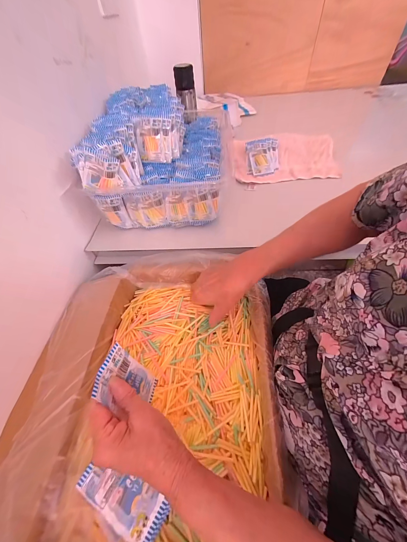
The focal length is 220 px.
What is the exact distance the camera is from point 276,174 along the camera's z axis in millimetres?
663

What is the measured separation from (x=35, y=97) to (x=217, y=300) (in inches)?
38.83

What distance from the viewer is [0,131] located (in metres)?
0.819

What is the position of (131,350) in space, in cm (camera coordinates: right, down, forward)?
(-13.2, 14.5, 39.7)

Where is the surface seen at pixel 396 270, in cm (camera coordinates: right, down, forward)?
(17.3, -0.1, 19.6)

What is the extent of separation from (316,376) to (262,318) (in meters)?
0.121

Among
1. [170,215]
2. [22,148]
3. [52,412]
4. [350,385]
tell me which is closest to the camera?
[350,385]

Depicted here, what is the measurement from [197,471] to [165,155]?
0.589 metres

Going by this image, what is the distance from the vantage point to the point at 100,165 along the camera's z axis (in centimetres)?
40.9

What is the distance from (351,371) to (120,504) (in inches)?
11.69

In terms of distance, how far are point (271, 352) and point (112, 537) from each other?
0.920ft

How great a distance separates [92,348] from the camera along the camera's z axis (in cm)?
35.0

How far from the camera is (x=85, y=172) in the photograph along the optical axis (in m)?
0.430

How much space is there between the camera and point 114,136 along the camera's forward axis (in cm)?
47.4

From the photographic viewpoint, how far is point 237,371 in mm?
363

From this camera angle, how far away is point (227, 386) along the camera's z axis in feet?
1.143

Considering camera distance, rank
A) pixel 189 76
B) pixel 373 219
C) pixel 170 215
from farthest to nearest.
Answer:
pixel 189 76
pixel 170 215
pixel 373 219

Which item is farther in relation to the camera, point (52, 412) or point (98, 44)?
point (98, 44)

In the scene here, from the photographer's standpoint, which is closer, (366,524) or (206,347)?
(366,524)

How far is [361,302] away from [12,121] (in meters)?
1.193

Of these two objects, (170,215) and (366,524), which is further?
(170,215)

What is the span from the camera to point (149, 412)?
0.233 metres

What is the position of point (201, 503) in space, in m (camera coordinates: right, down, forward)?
(-0.002, 0.208, 0.195)
